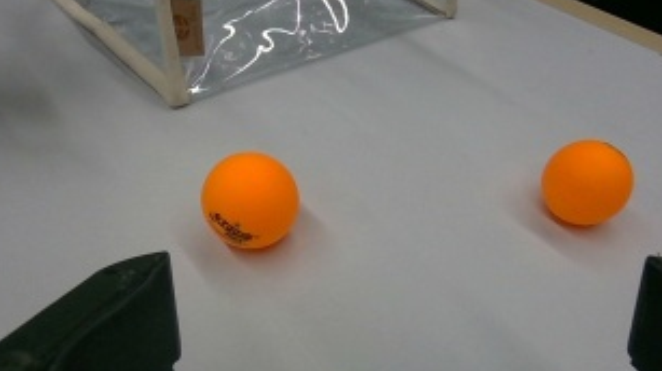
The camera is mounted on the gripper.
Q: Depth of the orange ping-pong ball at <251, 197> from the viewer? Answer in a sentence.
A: The distance from the camera to the orange ping-pong ball at <251, 197> is 0.180 m.
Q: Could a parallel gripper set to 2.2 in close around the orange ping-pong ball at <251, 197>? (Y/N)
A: Y
